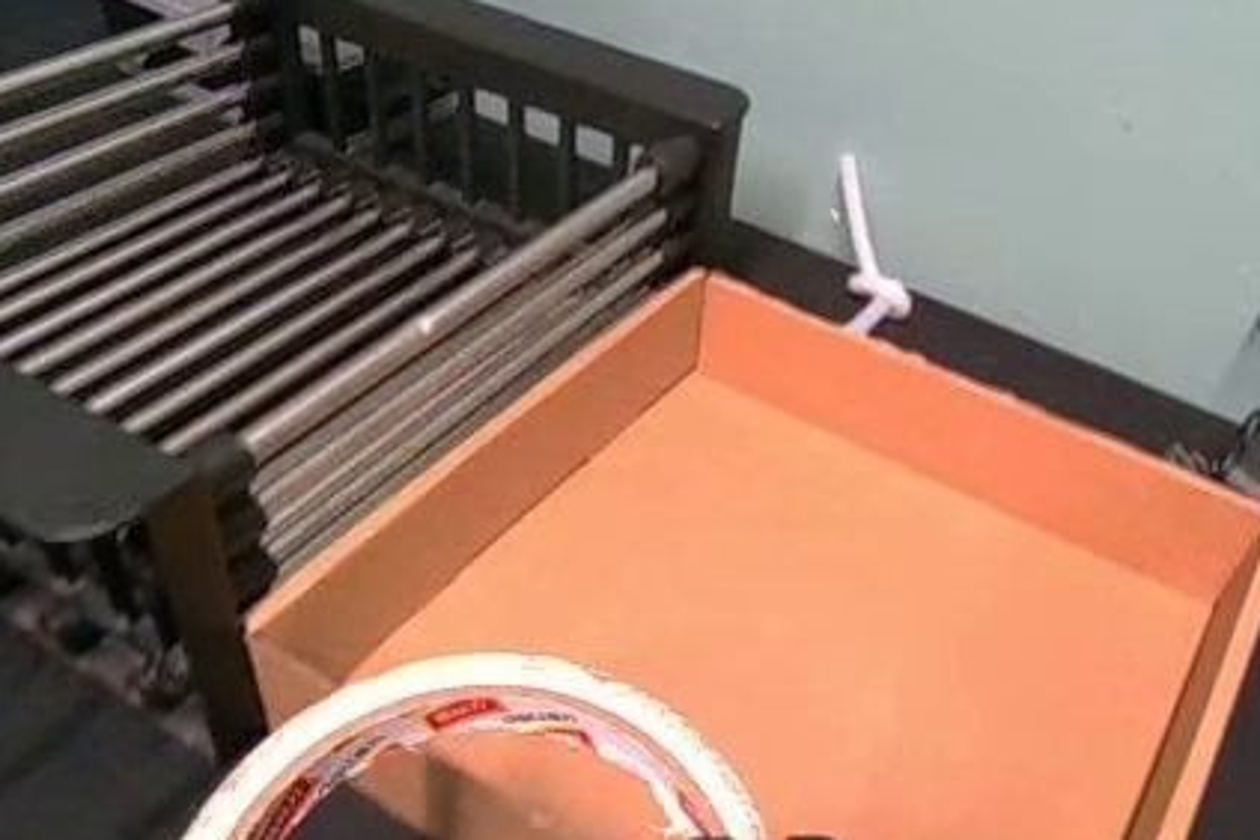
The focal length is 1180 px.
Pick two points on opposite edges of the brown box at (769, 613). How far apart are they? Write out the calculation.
Actual size ≈ 20.0 cm
Endpoints: (448, 462), (1192, 812)
Apparent size = √((1192 − 448)² + (812 − 462)²) = 822 px
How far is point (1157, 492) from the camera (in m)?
0.345
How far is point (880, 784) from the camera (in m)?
0.295
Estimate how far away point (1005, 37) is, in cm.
41.3
